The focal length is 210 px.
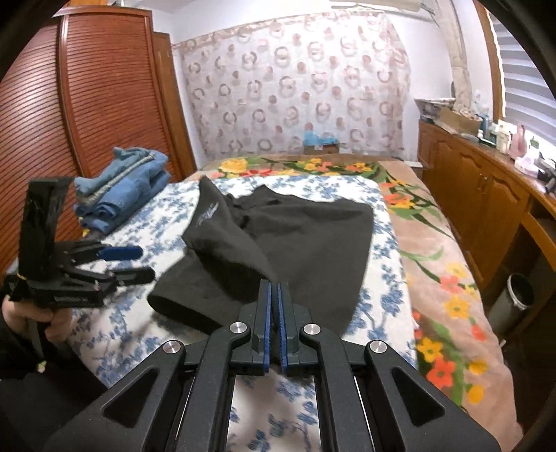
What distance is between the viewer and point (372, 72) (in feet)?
4.606

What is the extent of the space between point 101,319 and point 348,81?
222.2 centimetres

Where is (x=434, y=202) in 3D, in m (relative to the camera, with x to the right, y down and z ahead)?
(0.772, -0.133, 0.801)

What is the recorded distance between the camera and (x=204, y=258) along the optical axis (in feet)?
0.735

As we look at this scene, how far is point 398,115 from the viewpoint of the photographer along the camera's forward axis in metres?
1.557

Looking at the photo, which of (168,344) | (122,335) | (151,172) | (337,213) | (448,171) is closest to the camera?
(168,344)

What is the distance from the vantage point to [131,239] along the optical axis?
0.356m

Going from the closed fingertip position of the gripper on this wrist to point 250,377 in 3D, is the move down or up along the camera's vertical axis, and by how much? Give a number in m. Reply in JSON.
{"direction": "down", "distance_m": 0.085}

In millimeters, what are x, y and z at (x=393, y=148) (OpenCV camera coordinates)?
(1194, -805, 1759)

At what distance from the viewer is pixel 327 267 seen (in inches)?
8.86

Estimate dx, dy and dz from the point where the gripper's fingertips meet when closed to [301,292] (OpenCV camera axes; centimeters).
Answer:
(2.8, 2.4, 7.5)

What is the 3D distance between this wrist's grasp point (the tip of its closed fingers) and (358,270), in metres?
0.125

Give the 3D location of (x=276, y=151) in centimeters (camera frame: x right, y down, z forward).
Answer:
(5.2, -83.2, 214.9)

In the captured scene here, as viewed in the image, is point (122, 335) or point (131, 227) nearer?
point (122, 335)

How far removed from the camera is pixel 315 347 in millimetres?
70

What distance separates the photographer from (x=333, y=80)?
5.201 ft

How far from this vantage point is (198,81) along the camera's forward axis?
71.58 inches

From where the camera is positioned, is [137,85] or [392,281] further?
[137,85]

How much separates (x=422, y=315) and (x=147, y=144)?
1.550m

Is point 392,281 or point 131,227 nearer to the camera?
point 392,281

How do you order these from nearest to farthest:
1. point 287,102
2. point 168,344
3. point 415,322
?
point 168,344 < point 415,322 < point 287,102

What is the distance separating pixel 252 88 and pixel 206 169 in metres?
1.065

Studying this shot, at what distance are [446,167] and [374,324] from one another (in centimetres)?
170.5

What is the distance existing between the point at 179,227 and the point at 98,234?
26.5 centimetres

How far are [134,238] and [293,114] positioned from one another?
197.1cm

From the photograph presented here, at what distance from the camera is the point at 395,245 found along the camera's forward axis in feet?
0.799

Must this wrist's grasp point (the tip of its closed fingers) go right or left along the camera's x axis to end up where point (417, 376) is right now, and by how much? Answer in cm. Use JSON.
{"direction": "right", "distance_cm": 4.6}
